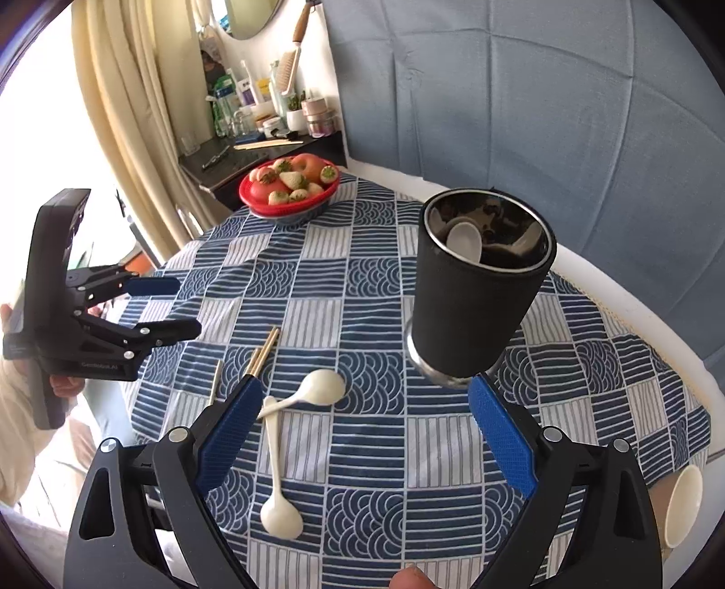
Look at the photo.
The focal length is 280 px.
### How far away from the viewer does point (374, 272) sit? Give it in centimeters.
38.2 centimeters

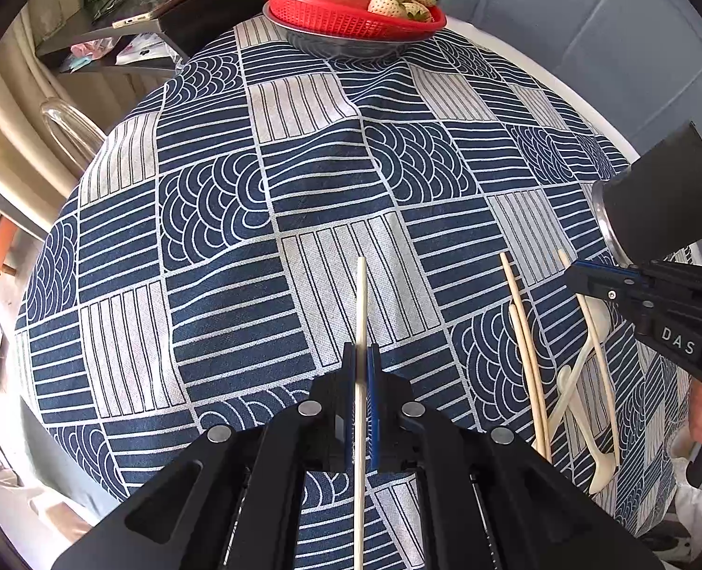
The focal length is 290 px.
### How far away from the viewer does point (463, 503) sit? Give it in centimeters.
4.4 centimeters

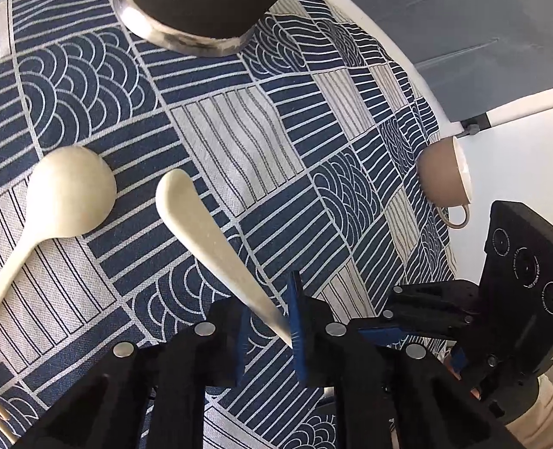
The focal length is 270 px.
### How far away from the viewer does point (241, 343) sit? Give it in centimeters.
8.2 centimeters

